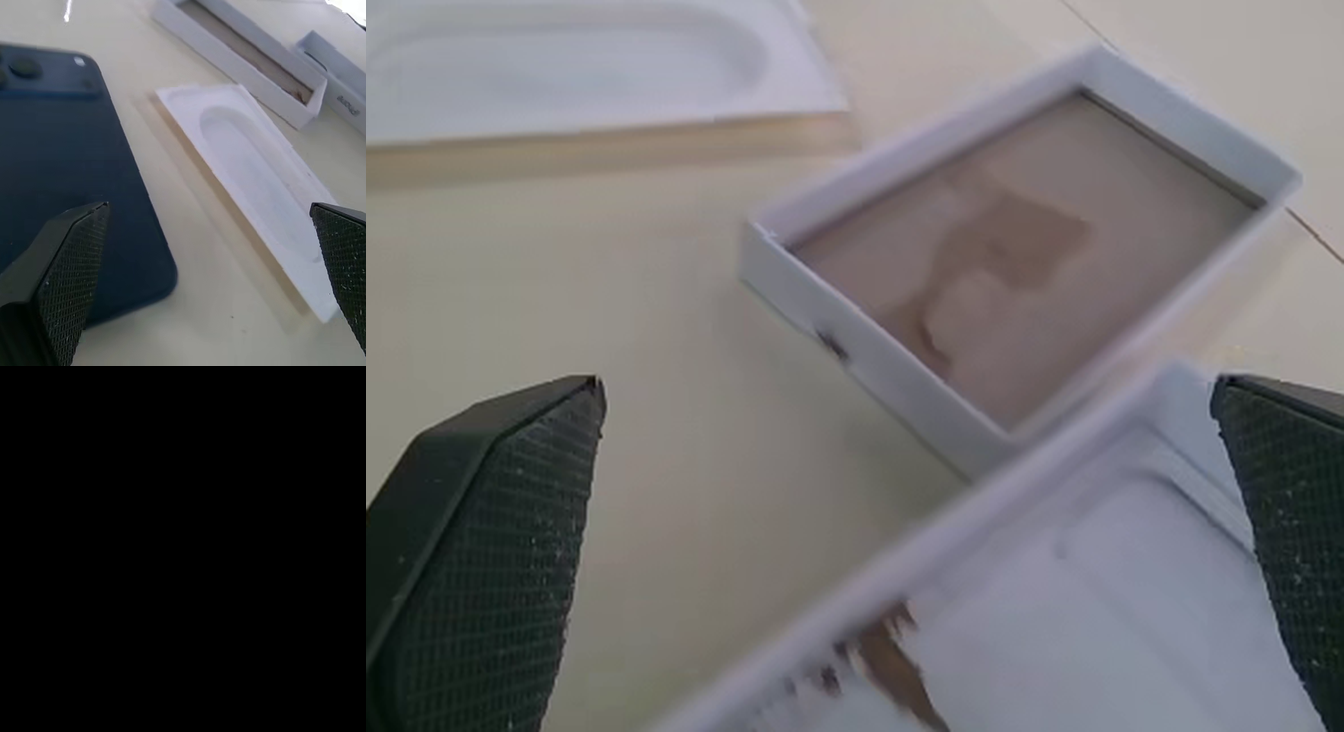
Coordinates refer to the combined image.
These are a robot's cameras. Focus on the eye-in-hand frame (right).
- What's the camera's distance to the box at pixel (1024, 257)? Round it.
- 28 centimetres
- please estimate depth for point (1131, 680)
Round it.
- 20 centimetres
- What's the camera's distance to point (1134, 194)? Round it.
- 32 centimetres
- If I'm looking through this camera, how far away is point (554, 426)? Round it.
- 9 centimetres
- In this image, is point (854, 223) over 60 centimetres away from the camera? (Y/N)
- N
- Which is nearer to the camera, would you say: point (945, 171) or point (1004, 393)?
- Point (1004, 393)
